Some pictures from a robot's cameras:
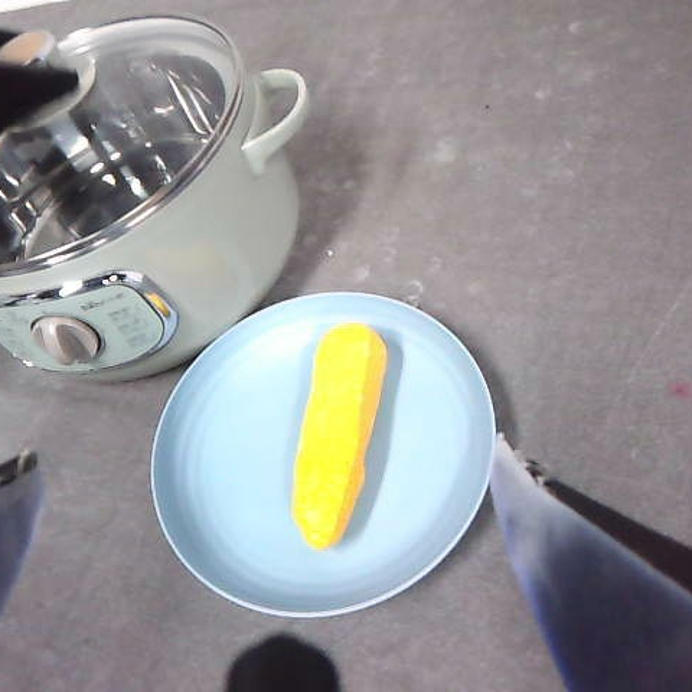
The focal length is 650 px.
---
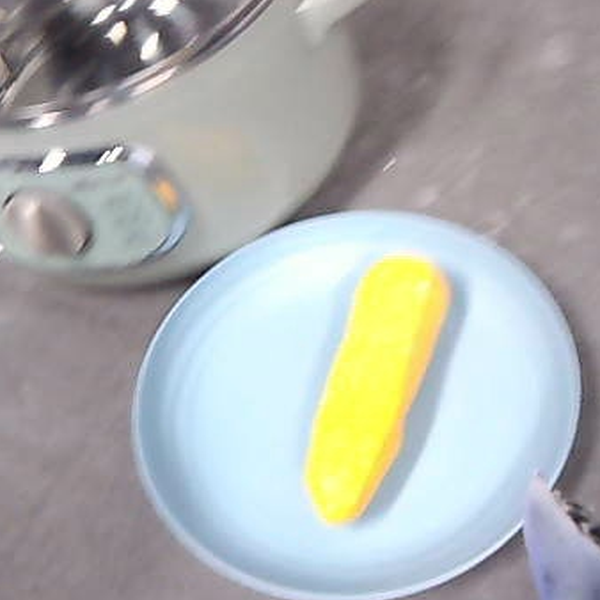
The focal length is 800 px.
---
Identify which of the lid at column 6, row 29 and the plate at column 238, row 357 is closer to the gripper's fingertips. plate
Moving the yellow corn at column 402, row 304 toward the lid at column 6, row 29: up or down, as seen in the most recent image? up
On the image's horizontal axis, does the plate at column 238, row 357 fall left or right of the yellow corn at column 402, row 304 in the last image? left
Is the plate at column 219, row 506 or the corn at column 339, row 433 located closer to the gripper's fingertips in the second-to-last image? corn
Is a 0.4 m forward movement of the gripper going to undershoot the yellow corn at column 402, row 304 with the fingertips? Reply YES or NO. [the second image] NO
